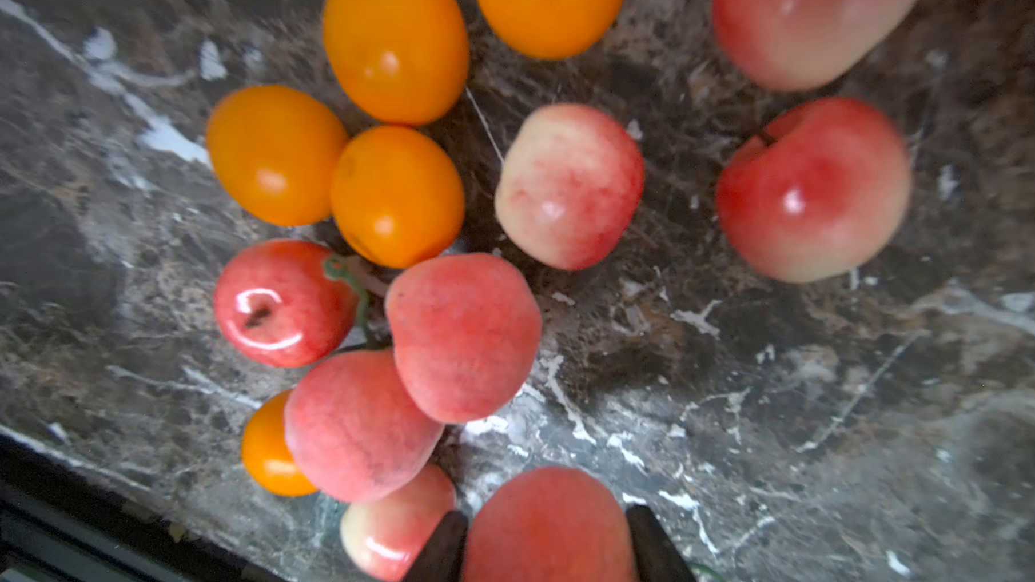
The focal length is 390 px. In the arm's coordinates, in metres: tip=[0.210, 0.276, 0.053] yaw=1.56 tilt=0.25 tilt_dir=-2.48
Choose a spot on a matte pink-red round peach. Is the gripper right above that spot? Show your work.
Matte pink-red round peach: pixel (549, 568)
Going straight down, the gripper lands at: (568, 434)
Offset right in the image ≈ 0.004 m
Offset up in the image ≈ 0.013 m, ignoring height (the point only appears below the landing spot because of the viewpoint)
Image right, in the arm's axes = (cos(yaw), sin(yaw)) = (cos(1.56), sin(1.56)) = (0.011, 1.000)
Image up, in the arm's axes = (-sin(yaw), cos(yaw)) = (-1.000, 0.011)
Move = offset right · image right + offset up · image up = 0.004 · (0.011, 1.000) + 0.013 · (-1.000, 0.011) = (-0.013, 0.004) m
Target = tip + move = (0.210, 0.276) + (-0.013, 0.004) = (0.197, 0.280) m
Distance to move = √((-0.013)² + 0.004²) = 0.014 m
Lined up (within 0.02 m)? 0.014 < 0.02, so yes
